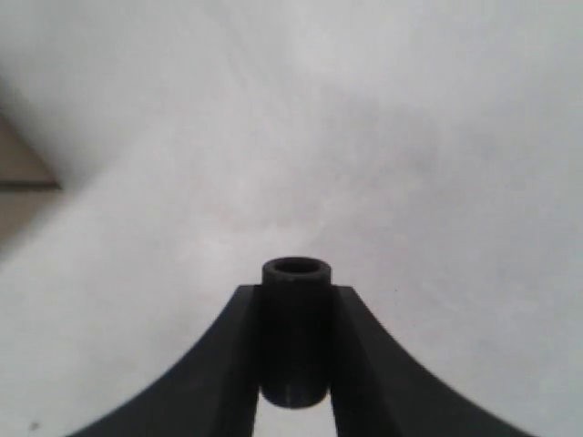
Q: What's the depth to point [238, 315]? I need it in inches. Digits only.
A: 3.8
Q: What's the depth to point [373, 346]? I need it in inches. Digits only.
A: 3.4
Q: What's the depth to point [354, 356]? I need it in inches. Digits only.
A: 3.3
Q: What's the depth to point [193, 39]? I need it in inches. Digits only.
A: 6.8
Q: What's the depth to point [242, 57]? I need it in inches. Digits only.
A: 6.8
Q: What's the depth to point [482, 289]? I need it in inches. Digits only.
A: 7.3
